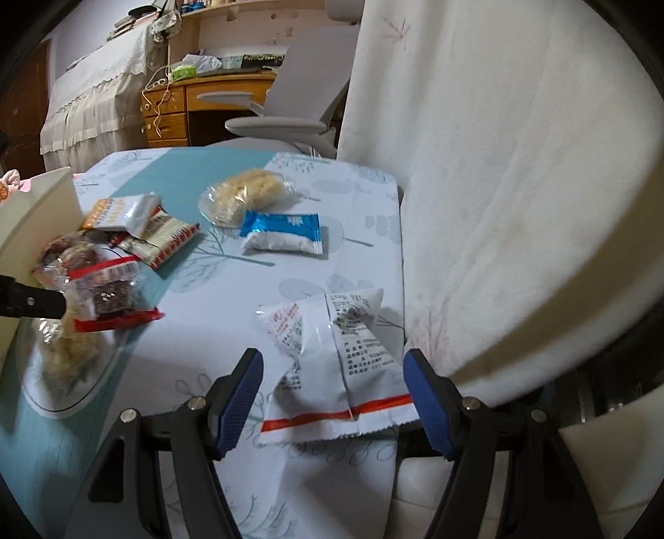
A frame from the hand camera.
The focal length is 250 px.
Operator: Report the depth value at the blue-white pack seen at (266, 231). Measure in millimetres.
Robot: 226 mm.
